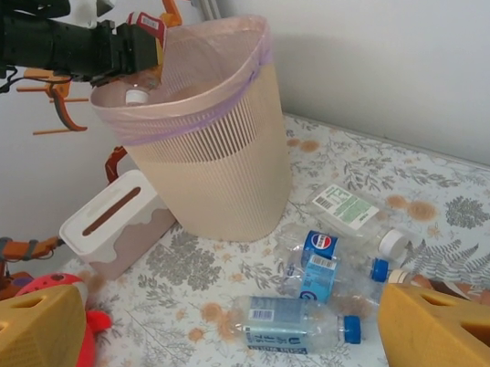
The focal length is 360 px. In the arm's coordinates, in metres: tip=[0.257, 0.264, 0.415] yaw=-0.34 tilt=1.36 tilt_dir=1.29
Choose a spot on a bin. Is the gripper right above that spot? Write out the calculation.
Bin: pixel (210, 173)
Going straight down, the gripper lands: below the picture
Error right in the picture ≈ -0.091 m
Error up in the picture ≈ 0.340 m
Picture right, in the arm's axes = (cos(yaw), sin(yaw)) = (cos(-0.34), sin(-0.34)) = (0.943, -0.333)
Picture up, in the arm's axes = (-sin(yaw), cos(yaw)) = (0.333, 0.943)
Move = error right * picture right + error up * picture up = -0.091 * (0.943, -0.333) + 0.340 * (0.333, 0.943) = (0.027, 0.351) m
New position = tip + move = (0.257, 0.264) + (0.027, 0.351) = (0.284, 0.615) m
Length of the move = sqrt(0.027^2 + 0.351^2) = 0.352 m
Lined up (within 0.02 m)? 0.352 >= 0.02, so no
